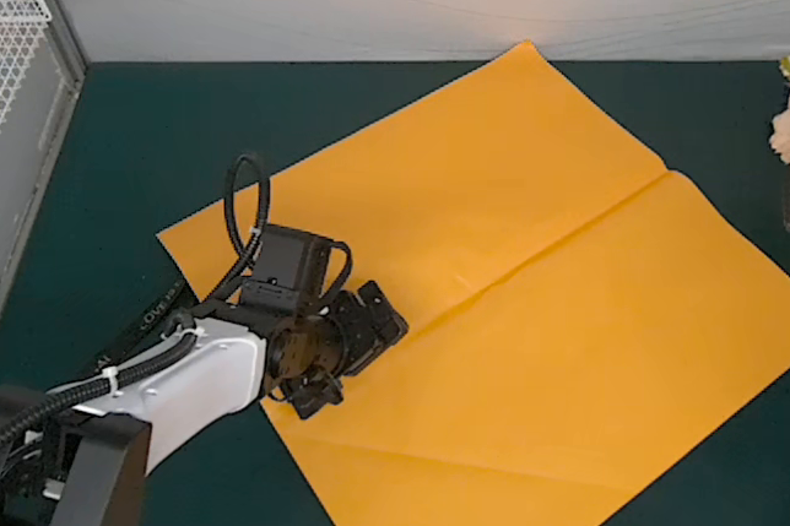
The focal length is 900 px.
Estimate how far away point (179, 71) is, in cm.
123.5
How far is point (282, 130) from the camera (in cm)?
116.1
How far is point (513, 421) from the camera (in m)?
0.932
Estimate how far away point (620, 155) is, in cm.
115.7
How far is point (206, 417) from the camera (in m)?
0.596
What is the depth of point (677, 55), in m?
1.298
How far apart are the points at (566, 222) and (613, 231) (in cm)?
5.8
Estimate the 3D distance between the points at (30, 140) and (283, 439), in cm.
57.5
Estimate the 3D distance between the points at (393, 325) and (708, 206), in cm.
44.3
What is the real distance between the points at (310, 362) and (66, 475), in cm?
29.8
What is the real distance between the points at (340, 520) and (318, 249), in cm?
27.5
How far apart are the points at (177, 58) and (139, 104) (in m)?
0.090
